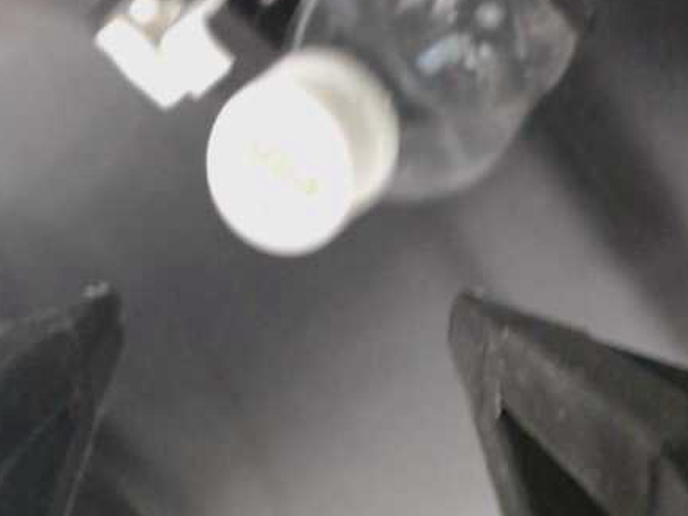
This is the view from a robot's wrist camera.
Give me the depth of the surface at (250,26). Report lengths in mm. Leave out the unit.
309

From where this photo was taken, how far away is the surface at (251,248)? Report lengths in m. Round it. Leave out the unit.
0.44

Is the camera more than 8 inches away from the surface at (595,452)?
no

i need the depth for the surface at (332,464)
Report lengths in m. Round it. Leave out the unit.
0.47

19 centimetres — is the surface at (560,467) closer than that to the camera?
yes

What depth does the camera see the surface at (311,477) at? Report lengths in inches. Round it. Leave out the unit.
19

